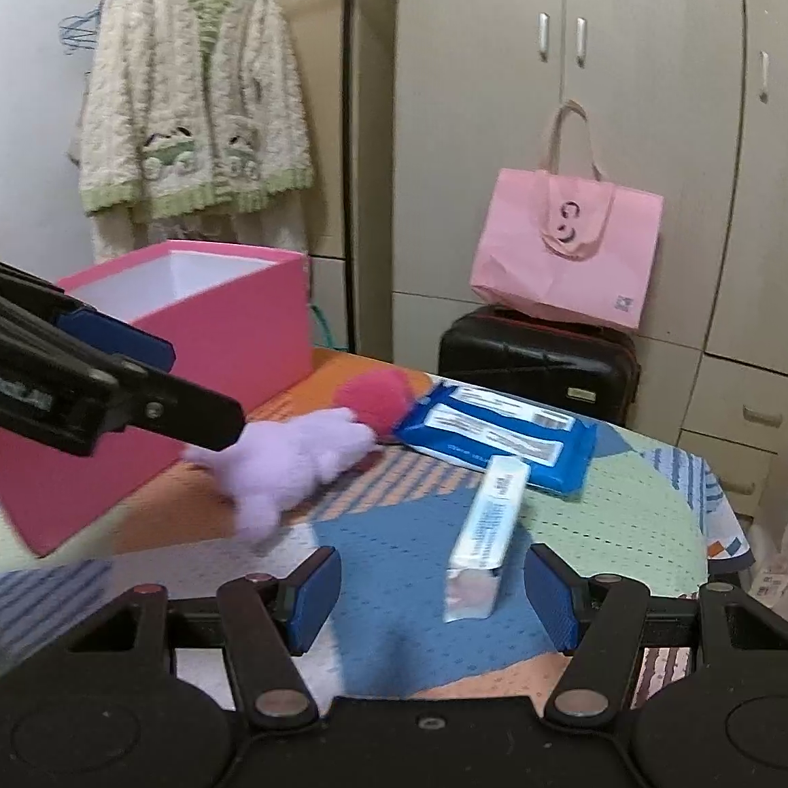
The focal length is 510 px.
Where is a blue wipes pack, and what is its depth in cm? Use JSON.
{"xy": [466, 427], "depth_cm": 33.6}
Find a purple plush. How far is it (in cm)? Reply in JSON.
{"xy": [277, 464], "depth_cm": 27.4}
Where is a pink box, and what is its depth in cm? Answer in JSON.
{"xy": [232, 313], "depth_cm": 33.4}
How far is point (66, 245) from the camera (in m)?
1.190
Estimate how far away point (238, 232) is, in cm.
117.5
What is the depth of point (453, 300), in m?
1.097
